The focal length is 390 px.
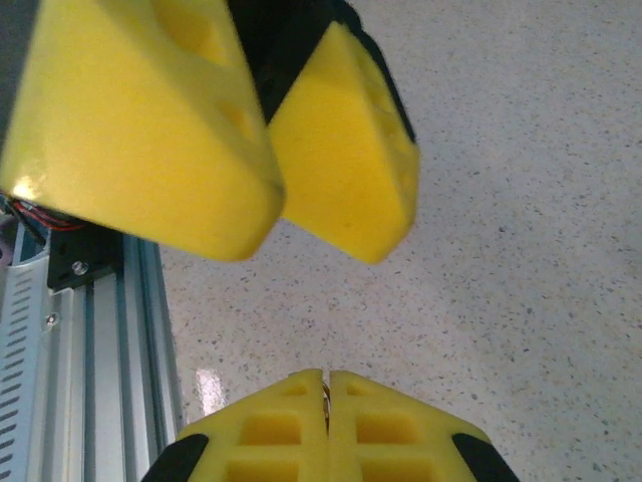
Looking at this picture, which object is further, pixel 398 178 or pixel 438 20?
pixel 438 20

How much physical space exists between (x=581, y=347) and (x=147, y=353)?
1.044ft

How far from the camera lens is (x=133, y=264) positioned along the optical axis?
36.9 centimetres

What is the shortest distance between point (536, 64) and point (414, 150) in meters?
0.414

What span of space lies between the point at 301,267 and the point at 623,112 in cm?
33.2

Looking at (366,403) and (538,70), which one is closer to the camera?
(366,403)

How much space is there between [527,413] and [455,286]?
0.095 m

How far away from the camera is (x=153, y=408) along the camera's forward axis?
28.8 cm

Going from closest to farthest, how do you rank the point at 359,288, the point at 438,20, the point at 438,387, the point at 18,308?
the point at 438,387
the point at 359,288
the point at 18,308
the point at 438,20

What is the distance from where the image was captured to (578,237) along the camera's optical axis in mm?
301

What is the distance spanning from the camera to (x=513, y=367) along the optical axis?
0.845 feet

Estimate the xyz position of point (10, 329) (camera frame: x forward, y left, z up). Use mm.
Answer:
(352, 282, -77)

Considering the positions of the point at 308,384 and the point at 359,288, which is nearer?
the point at 308,384

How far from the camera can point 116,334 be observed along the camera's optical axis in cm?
32.9

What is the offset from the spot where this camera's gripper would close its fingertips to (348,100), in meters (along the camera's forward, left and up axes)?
(0.005, -0.005, 0.071)

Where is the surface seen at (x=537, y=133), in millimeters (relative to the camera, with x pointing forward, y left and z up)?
(368, -203, 106)

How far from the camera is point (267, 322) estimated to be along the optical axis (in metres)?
0.310

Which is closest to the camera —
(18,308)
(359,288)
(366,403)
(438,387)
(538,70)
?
(366,403)

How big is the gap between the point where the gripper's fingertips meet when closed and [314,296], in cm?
22.2

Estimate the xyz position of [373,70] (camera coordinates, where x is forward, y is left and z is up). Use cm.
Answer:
(11.1, -1.4, 4.9)

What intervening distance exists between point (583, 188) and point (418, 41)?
0.283m

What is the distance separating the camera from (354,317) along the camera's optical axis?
29.8 centimetres

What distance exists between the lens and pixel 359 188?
0.311 feet

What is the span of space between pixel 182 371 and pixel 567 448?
0.262m

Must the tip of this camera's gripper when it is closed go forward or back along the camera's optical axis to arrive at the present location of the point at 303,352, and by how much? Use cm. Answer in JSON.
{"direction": "forward", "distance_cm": 19.7}

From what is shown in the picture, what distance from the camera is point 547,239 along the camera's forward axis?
30.5 centimetres

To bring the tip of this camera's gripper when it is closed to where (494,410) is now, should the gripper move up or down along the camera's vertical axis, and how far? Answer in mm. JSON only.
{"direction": "down", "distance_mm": 69}
